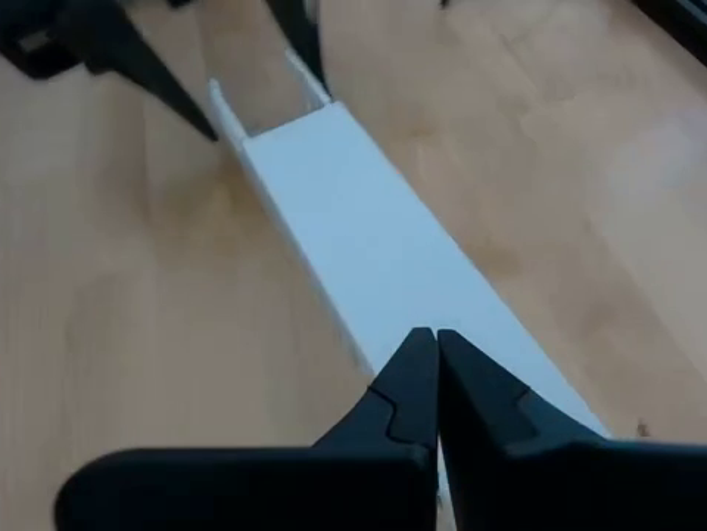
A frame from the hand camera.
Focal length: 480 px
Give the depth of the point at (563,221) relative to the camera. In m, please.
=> 0.235m.
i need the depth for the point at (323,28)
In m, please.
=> 0.351m.
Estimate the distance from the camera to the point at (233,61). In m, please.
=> 0.342m.
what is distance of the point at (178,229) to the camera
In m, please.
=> 0.263m.
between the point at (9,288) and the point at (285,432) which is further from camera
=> The point at (9,288).
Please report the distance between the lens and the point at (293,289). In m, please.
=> 0.234m.
